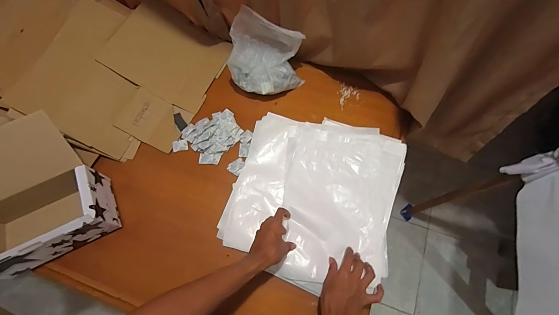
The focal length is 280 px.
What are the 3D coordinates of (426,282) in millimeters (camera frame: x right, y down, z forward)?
(698, 592, 1367)

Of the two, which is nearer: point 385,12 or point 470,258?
point 385,12

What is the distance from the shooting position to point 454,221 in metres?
1.449

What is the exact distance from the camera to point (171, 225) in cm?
71.3

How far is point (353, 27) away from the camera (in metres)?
0.633

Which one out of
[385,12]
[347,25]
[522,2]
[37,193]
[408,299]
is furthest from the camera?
[408,299]

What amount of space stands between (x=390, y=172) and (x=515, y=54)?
13.25 inches

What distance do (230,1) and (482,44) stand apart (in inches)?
23.83

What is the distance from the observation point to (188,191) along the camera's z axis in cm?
74.3

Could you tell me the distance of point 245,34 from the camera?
77.3cm

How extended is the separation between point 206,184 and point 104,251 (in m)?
0.292

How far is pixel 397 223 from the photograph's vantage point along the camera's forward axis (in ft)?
4.637

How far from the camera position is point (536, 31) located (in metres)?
0.486

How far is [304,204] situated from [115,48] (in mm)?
684

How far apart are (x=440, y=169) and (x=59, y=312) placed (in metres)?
2.068

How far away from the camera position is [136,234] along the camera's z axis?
70.7 cm

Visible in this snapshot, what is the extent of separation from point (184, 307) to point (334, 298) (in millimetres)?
294

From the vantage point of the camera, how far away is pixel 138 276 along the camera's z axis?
2.202ft

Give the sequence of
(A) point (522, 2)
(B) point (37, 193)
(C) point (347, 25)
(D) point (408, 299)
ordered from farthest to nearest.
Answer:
(D) point (408, 299), (B) point (37, 193), (C) point (347, 25), (A) point (522, 2)

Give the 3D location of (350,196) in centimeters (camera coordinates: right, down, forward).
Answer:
(17.7, 9.8, 70.9)

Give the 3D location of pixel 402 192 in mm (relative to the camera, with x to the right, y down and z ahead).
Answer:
(728, 205, 1688)

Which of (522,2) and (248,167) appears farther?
(248,167)
